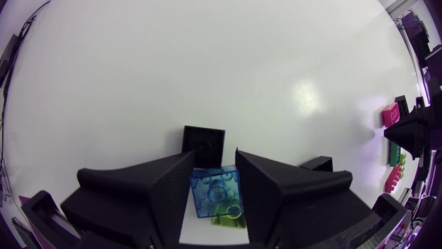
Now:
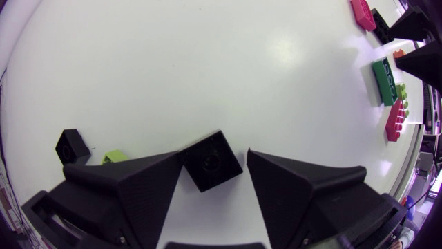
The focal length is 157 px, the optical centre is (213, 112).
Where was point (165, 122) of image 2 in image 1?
[294, 143]
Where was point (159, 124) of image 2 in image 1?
[290, 143]
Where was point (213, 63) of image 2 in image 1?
[327, 112]
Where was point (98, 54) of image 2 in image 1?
[242, 55]
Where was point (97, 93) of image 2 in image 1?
[236, 93]
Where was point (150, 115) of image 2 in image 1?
[286, 134]
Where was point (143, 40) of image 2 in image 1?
[289, 71]
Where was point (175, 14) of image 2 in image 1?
[310, 62]
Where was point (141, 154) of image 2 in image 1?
hidden
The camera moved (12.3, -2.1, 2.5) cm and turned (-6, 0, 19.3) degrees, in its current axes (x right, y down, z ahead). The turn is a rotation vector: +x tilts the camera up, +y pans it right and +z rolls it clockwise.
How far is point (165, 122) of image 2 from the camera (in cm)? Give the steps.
In image 1: (294, 143)
Lens distortion: too large to triangulate
Depth: about 11.8 cm
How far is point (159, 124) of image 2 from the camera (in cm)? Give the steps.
In image 1: (290, 143)
Lens distortion: too large to triangulate
Depth: about 11.8 cm
